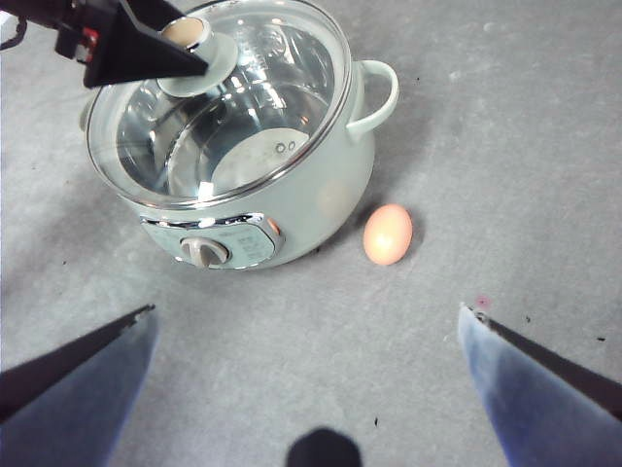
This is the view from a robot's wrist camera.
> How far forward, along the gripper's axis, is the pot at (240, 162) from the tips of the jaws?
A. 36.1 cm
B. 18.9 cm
A
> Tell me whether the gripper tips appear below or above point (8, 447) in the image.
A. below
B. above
B
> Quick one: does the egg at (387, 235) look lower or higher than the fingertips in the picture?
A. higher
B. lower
A
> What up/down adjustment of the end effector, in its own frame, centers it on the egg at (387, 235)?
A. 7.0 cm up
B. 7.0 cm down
B
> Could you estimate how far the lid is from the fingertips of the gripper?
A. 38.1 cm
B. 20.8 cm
A
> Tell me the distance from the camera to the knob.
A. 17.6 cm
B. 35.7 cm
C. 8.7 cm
B
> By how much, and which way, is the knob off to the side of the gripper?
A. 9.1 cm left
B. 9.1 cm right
A
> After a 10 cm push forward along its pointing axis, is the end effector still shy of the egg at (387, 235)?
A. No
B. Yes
B
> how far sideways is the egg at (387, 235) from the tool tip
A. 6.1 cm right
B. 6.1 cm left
A
